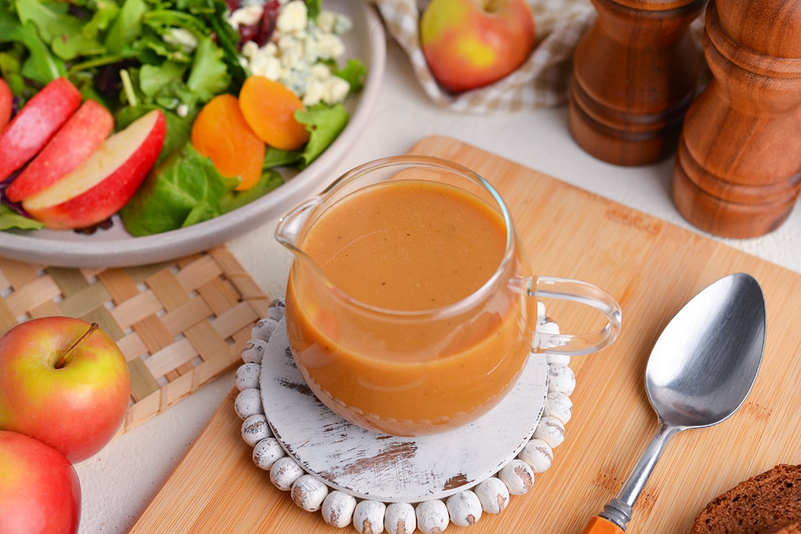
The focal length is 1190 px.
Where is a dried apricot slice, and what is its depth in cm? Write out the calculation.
Location: (228, 141)
Opposite edges: (207, 103), (253, 185)
Apparent span = sqrt((253 - 207)^2 + (185 - 103)^2) = 94 px
True span ≈ 4.1 cm
Depth = focal length * true span / apparent span = 1190 * 4.1 / 94 = 51.9 cm
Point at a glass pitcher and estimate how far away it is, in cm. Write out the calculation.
Location: (417, 297)
Opposite edges: (276, 235), (602, 348)
Apparent span = sqrt((602 - 276)^2 + (348 - 235)^2) = 345 px
True span ≈ 11.3 cm
Depth = focal length * true span / apparent span = 1190 * 11.3 / 345 = 39.0 cm
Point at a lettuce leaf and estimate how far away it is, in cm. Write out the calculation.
Location: (320, 129)
Opposite edges: (300, 168), (336, 104)
Apparent span = sqrt((336 - 300)^2 + (168 - 104)^2) = 73 px
True span ≈ 3.2 cm
Depth = focal length * true span / apparent span = 1190 * 3.2 / 73 = 52.2 cm
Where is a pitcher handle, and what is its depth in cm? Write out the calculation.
Location: (581, 297)
Opposite edges: (528, 278), (610, 343)
Apparent span = sqrt((610 - 528)^2 + (343 - 278)^2) = 105 px
True span ≈ 3.4 cm
Depth = focal length * true span / apparent span = 1190 * 3.4 / 105 = 38.5 cm
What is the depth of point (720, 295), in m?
0.45
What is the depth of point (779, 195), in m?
0.48
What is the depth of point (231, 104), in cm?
53.1
